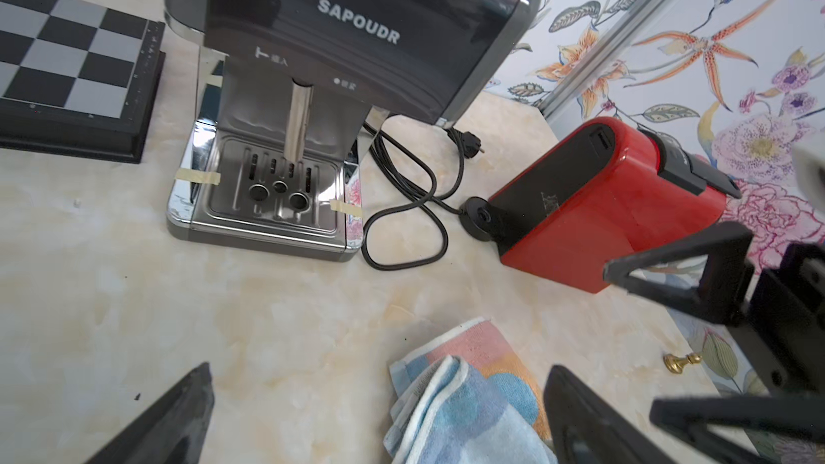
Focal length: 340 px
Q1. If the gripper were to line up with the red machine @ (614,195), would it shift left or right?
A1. Right

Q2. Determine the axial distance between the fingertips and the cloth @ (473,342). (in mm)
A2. Approx. 150 millimetres

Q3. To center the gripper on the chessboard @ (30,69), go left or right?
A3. Left

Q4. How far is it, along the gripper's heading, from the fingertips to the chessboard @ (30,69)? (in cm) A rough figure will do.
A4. Approx. 23 centimetres

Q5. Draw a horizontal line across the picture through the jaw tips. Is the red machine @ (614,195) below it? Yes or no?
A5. No

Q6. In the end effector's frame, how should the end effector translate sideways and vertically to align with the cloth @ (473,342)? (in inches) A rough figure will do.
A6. 3 inches to the right, 6 inches down

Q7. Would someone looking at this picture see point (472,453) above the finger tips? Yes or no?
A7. No

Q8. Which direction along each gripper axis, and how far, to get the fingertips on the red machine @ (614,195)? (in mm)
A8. 253 millimetres to the right, 77 millimetres down, 263 millimetres forward

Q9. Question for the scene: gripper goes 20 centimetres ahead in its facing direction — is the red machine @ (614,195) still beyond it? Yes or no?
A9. Yes

